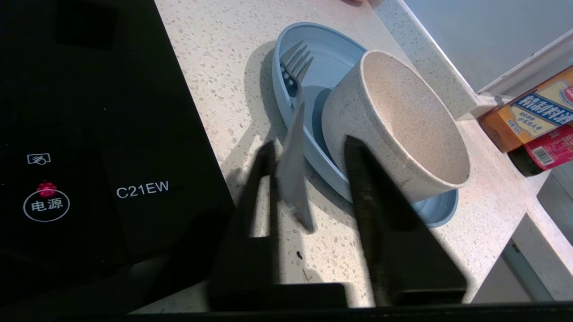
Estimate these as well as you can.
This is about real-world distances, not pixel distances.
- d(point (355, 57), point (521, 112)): 0.36 m
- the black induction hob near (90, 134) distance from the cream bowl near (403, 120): 0.23 m
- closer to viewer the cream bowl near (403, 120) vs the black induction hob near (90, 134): The black induction hob
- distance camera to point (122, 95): 0.14 m
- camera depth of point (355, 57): 0.29 m
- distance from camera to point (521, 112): 0.46 m
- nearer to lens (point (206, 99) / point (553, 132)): Point (206, 99)
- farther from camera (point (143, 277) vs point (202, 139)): Point (202, 139)
